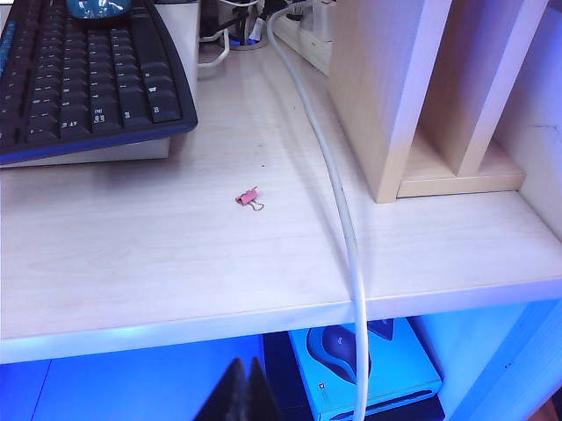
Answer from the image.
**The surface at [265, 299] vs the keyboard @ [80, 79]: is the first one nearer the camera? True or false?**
true

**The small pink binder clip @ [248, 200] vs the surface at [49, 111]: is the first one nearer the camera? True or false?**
false

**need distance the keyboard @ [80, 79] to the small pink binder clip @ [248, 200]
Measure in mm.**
approximately 153 millimeters

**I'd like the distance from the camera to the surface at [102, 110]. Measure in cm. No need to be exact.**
approximately 27 centimeters

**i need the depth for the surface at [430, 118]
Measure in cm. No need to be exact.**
approximately 35 centimeters

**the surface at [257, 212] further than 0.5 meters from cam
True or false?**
false

